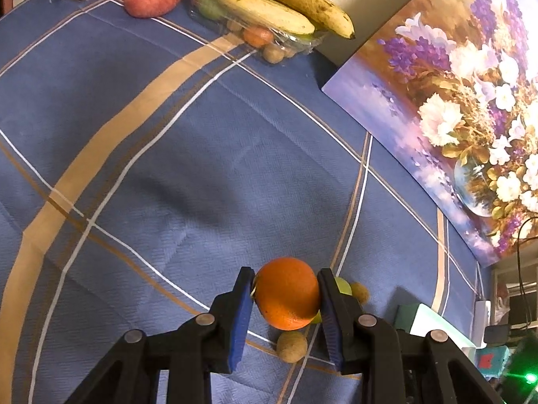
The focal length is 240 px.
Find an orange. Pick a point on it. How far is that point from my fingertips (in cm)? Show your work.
Where the fingertips would meet: at (282, 272), depth: about 13.1 cm
Orange: at (287, 299), depth: about 9.8 cm
Ahead = object depth - fingertip depth = 9.8 - 13.1 = -3.3 cm
Right of the fingertips: about 0.2 cm
Down from the fingertips: about 0.3 cm
Straight-line distance = sqrt(ahead^2 + right^2 + down^2) = sqrt((-3.3)^2 + 0.2^2 + 0.3^2) = 3.3 cm
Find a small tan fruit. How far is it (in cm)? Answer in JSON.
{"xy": [291, 346], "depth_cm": 16.1}
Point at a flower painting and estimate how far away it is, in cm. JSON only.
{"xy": [476, 101], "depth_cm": 23.0}
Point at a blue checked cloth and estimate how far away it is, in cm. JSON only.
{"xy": [160, 153], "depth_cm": 17.1}
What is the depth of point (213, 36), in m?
0.235
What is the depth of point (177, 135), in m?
0.181
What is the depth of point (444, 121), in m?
0.271
